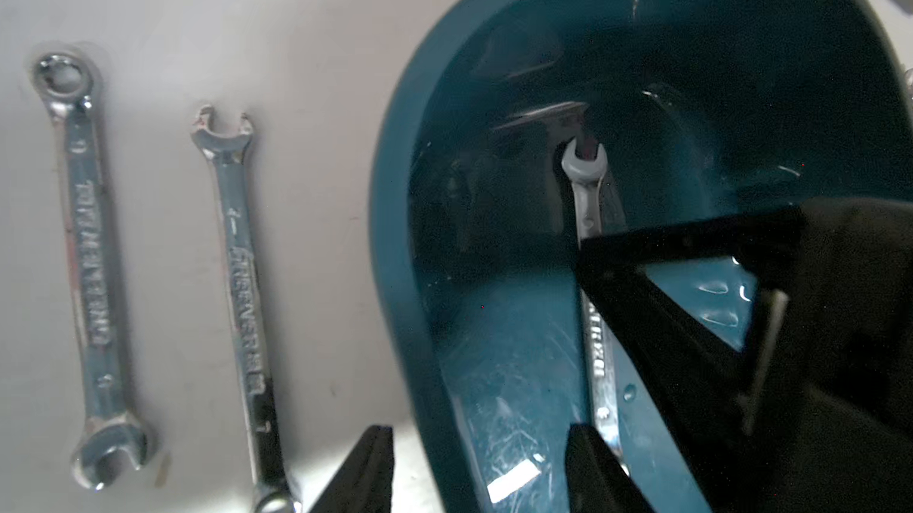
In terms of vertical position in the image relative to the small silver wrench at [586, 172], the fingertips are further down.
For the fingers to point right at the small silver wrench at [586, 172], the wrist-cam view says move up.
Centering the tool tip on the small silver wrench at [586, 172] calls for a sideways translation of 3.6 cm to the right.
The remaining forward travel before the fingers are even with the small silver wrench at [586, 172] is 6.9 cm.
